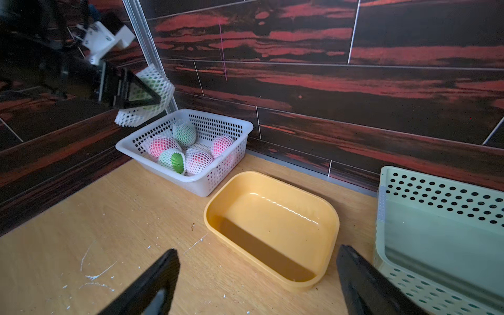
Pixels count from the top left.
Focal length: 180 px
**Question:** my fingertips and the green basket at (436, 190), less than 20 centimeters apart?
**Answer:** no

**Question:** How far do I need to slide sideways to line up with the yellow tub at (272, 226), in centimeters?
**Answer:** 3 centimeters right

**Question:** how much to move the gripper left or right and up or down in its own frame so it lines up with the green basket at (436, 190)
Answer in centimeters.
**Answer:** 36 centimeters right and 12 centimeters down

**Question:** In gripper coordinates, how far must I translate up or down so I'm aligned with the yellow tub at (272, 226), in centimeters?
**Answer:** 21 centimeters down

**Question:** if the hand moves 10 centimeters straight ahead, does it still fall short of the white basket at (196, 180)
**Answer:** yes

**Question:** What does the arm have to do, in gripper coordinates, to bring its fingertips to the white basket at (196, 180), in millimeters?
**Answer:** 128 millimeters left, 124 millimeters down and 252 millimeters forward

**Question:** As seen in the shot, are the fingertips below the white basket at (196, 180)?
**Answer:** yes

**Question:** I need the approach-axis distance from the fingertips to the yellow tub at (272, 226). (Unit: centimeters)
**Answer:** 21 centimeters

